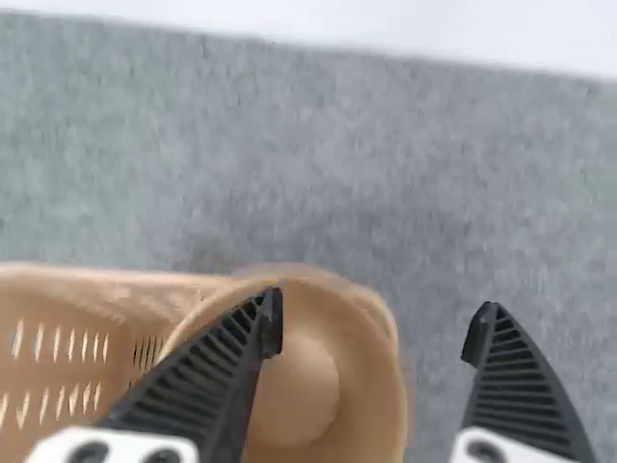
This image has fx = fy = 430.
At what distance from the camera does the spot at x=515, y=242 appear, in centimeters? Depth: 34 centimeters.
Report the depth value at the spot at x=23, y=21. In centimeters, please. It's about 35 centimeters away.
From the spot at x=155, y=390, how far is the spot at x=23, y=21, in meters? It comes to 0.39 meters.
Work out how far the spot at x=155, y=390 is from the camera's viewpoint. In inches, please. The spot at x=155, y=390 sits about 3 inches away.
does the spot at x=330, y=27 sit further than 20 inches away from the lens No.
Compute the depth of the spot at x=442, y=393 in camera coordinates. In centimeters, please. Its depth is about 30 centimeters.
